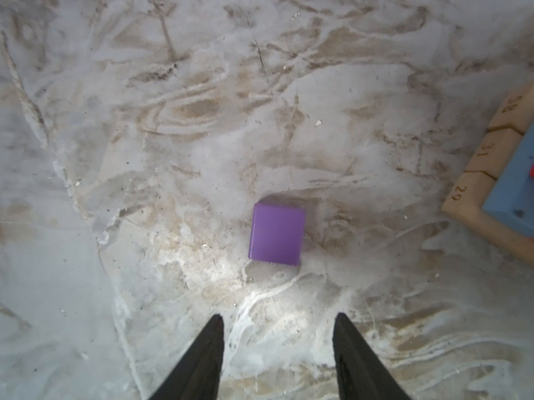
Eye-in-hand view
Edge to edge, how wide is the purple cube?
~3.0 cm.
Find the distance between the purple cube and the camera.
~12.5 cm.
